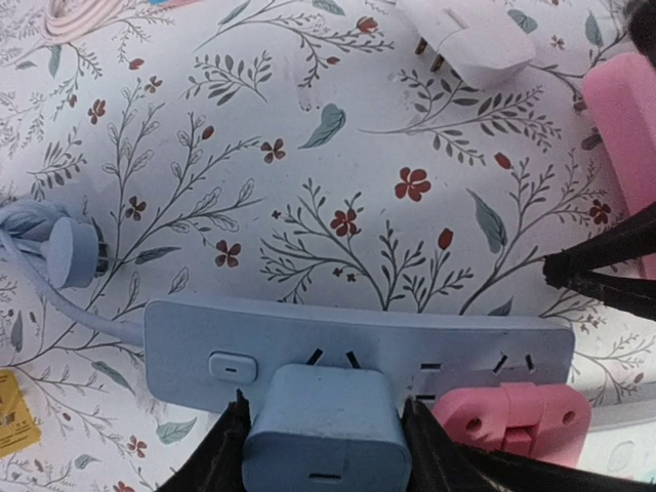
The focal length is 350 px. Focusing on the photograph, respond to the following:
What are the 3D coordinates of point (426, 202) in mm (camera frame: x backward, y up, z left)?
(-155, 18, -47)

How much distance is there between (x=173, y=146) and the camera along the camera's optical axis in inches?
6.78

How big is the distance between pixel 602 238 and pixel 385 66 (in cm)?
13.0

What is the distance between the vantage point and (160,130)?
17.4cm

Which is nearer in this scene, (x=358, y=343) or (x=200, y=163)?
(x=358, y=343)

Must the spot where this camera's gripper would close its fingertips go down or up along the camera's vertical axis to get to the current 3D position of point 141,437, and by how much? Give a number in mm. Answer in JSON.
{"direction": "down", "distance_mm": 63}

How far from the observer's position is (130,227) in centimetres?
17.2

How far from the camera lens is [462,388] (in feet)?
0.366

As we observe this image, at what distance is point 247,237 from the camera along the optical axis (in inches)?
6.44

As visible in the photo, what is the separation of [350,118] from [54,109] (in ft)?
0.698

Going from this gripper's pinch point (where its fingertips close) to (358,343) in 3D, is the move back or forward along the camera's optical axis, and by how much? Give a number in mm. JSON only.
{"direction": "forward", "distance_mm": 21}

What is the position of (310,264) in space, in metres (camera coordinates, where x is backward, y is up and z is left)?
(-0.159, -0.011, 0.007)

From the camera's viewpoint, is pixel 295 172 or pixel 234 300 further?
pixel 295 172

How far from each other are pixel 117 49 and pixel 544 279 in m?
0.290

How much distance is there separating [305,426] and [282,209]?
10.6 cm

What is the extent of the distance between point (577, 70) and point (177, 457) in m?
0.320

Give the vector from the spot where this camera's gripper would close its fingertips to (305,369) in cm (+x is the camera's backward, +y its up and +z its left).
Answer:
(-1.6, 1.0, 0.7)

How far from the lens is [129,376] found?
0.545ft

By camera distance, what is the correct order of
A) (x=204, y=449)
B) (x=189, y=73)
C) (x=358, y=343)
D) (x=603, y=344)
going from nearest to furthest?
1. (x=204, y=449)
2. (x=358, y=343)
3. (x=603, y=344)
4. (x=189, y=73)

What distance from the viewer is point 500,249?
0.150 m

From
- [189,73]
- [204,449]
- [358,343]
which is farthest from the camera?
[189,73]

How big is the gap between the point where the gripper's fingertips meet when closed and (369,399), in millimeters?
14

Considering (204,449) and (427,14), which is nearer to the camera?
(204,449)

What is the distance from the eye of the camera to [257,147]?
0.546 ft

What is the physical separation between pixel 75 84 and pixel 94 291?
0.148 m

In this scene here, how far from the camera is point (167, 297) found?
0.118m

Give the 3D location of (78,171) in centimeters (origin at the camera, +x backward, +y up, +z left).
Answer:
(-18.0, 4.4, 15.6)
